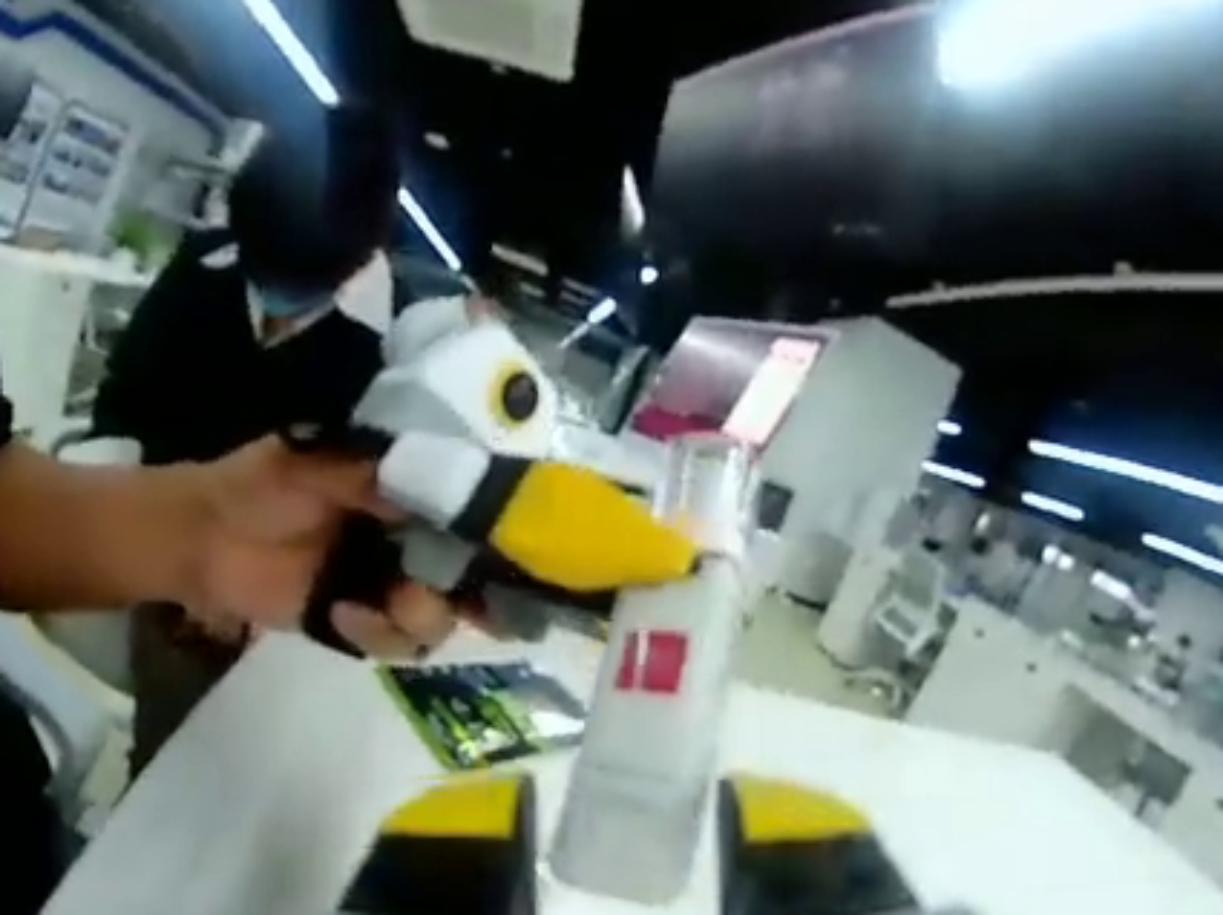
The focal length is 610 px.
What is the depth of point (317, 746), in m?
0.30
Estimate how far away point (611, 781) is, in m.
0.11
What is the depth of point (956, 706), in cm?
254.2
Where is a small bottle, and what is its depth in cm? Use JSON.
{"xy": [625, 835], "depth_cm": 10.3}
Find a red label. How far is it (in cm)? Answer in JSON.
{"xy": [651, 663], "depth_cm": 12.8}
